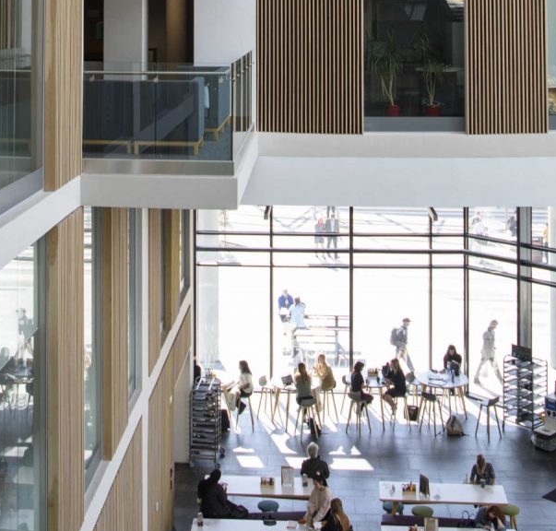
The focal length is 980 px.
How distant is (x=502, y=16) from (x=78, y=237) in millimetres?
7217

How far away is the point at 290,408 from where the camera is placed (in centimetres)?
1983

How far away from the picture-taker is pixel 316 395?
19.3 meters

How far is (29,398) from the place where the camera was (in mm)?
6757

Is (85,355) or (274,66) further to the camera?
(274,66)

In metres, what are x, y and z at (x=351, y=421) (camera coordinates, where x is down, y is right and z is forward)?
(3.06, 1.45, 19.30)

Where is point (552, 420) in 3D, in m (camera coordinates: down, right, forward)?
(2.83, 5.01, 17.94)

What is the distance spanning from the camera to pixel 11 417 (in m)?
6.42

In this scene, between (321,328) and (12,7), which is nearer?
(12,7)

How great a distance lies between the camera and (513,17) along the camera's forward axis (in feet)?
41.6

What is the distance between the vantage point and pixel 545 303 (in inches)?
778

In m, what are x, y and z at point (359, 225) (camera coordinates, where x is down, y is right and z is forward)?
(-0.86, 1.73, 20.87)

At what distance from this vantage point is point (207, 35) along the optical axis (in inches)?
495

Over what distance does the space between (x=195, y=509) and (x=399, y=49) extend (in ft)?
25.4

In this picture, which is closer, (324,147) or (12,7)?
(12,7)

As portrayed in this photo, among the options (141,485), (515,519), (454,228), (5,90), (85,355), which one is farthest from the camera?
(454,228)

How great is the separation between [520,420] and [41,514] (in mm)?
13417

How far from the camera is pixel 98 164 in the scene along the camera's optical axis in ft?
27.3

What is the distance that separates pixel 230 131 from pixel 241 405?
33.9 feet

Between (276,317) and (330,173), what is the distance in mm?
8835

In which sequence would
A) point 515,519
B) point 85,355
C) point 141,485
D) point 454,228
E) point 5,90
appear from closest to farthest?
point 5,90 < point 85,355 < point 141,485 < point 515,519 < point 454,228

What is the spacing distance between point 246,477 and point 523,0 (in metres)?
8.04

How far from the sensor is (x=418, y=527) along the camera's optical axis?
1309 centimetres
